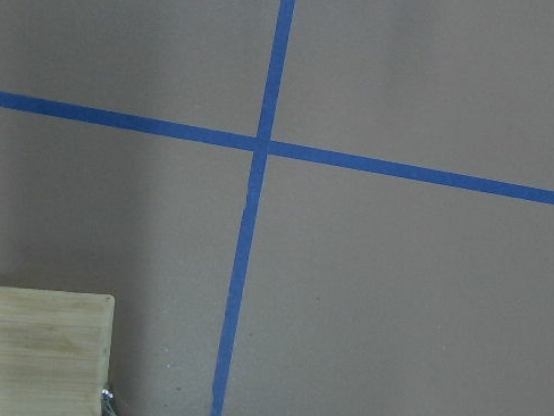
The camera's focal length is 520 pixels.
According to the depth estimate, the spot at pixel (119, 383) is 38.2 centimeters from the camera.
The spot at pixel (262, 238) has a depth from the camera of 37.7 centimeters.
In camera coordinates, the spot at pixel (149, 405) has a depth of 38.5 centimeters.
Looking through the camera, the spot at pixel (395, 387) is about 40.0 centimeters away.
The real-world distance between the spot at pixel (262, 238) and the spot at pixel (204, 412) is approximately 13.4 centimeters.
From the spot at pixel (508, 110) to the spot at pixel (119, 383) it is 34.4 centimeters.
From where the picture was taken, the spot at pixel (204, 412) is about 38.9 centimeters away.
